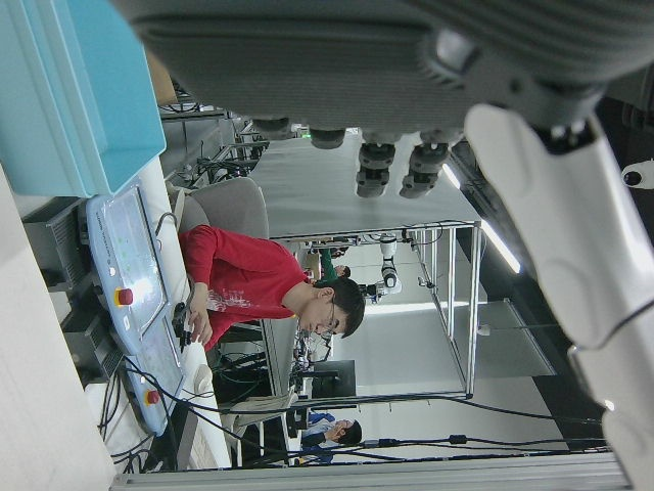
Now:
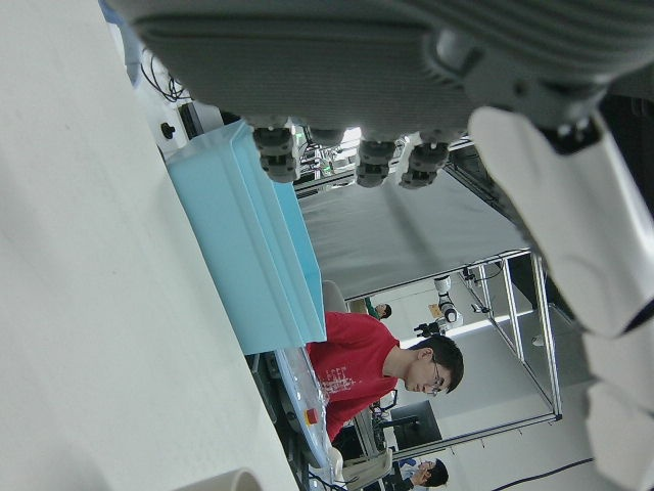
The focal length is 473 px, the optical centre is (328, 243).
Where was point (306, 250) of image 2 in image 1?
[148, 115]
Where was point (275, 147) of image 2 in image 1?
moved
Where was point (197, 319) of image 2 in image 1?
out of view
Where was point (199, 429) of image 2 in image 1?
out of view
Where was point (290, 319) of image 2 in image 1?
[68, 159]
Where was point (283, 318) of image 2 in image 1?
[60, 156]
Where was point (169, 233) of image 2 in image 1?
out of view
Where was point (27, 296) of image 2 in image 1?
out of view
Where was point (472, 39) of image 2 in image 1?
on the gripper
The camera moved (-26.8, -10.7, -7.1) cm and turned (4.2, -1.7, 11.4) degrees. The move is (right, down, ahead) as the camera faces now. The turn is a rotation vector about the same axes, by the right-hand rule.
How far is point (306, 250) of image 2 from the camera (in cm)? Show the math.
Match in image 1: (148, 115)
Lens distortion: small
Without the rotation = (148, 115) rotated by (-4.2, 1.7, -11.4) degrees = (148, 188)
Parallax in x = 148 - 306 = -158 px
Pixels from centre = 148 - 328 = -180 px
Depth = (focal length * move right - pixels from centre * move ahead) / parallax = (473 * (-26.8) - (-180) * (-7.1)) / (-158) = (-12676.4 - 1278) / (-158) = -13954.4 / (-158) = 88.3 cm
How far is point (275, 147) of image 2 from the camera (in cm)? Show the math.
Match in image 1: it moved, so can't triangulate
Depth by eye ~ 19.0 cm
